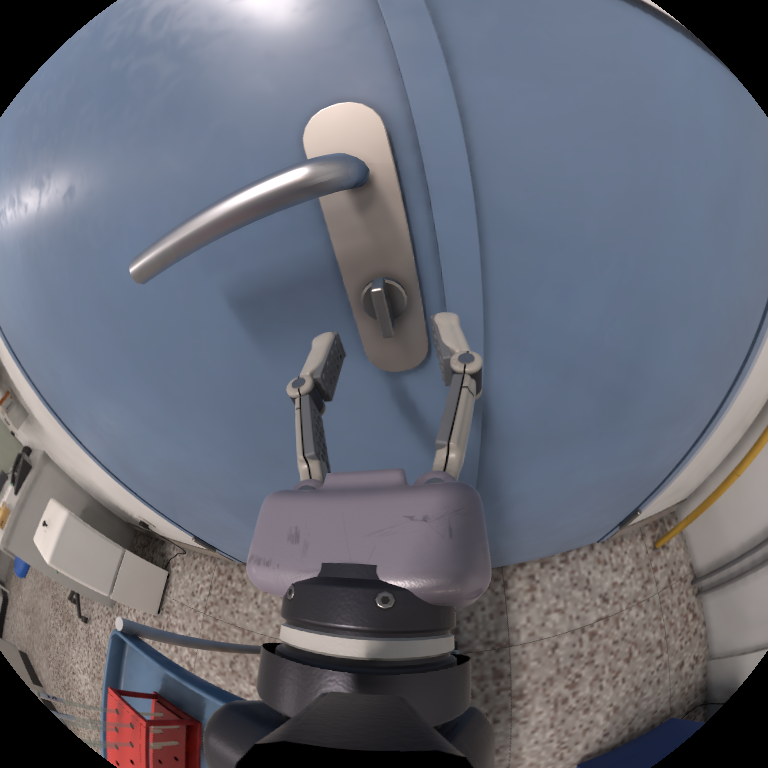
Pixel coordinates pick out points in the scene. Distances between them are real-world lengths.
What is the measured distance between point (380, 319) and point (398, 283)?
0.028 m

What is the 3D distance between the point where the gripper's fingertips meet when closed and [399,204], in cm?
9.0

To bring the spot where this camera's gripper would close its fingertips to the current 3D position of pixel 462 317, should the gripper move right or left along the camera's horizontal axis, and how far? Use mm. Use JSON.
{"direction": "right", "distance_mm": 55}

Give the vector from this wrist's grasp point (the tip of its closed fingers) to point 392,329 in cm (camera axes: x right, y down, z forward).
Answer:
(0.5, -1.8, 4.0)

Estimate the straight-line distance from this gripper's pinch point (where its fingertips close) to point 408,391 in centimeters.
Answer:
12.1

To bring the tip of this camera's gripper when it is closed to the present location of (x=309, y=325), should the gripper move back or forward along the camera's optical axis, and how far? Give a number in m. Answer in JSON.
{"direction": "forward", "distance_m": 0.077}

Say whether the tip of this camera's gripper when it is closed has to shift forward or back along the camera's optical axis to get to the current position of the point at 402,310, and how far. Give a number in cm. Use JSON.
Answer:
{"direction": "forward", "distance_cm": 5.0}

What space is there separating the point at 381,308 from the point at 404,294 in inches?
0.93

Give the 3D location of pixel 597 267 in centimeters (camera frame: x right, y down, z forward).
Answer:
(16.2, -8.9, 15.8)

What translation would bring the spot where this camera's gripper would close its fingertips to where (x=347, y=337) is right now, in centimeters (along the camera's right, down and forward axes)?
(-2.8, -2.0, 8.3)

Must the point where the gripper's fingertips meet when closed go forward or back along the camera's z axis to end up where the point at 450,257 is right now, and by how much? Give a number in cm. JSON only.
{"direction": "forward", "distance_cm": 3.4}

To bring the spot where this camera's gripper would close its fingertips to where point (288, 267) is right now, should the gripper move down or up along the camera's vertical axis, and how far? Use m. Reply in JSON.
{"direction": "up", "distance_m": 0.065}

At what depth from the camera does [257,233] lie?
6.20 inches

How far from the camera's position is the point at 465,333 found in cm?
19.9

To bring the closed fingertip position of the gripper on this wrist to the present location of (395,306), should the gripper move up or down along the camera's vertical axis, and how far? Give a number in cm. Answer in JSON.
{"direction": "up", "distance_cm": 3.5}

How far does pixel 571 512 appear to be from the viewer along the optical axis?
1.508 feet

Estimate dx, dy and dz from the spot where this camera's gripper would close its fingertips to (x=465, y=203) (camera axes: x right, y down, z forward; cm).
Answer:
(4.8, -9.2, 1.0)

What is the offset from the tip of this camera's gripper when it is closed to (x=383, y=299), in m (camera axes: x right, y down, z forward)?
(-0.001, -0.033, 0.026)

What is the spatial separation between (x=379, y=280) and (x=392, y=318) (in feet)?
0.085

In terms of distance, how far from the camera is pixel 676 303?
6.32 inches
